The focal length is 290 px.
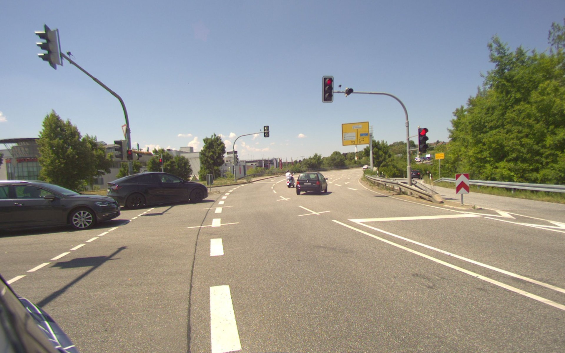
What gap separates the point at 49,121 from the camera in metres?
30.1

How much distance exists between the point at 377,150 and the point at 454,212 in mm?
48233

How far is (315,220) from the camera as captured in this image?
946 cm

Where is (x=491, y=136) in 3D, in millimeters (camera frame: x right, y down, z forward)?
(14509, -2612, 19987)

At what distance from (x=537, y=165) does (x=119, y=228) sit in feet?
69.6

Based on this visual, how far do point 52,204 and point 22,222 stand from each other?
778mm

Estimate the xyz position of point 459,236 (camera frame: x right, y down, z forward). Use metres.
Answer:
(4.20, 1.37, 6.81)

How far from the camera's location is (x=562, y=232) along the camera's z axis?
23.3ft

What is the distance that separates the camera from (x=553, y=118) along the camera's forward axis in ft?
54.4

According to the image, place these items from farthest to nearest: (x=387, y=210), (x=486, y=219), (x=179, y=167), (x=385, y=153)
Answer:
(x=179, y=167) → (x=385, y=153) → (x=387, y=210) → (x=486, y=219)

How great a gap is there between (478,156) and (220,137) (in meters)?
38.9

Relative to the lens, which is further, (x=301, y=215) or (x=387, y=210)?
(x=387, y=210)

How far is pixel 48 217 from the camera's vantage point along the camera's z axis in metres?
8.25

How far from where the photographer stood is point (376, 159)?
55.8m

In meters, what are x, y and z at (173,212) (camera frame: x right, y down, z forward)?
(-4.42, 1.53, 12.37)

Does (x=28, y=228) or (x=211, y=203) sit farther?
(x=211, y=203)

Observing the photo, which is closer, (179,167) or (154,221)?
(154,221)

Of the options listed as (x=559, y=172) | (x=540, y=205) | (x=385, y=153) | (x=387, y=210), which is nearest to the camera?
(x=387, y=210)

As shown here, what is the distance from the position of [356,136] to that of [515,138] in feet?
97.9

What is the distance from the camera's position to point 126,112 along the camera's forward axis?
54.1 feet

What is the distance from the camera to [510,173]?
1826cm

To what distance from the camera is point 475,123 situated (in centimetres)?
2145

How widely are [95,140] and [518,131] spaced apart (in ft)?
149
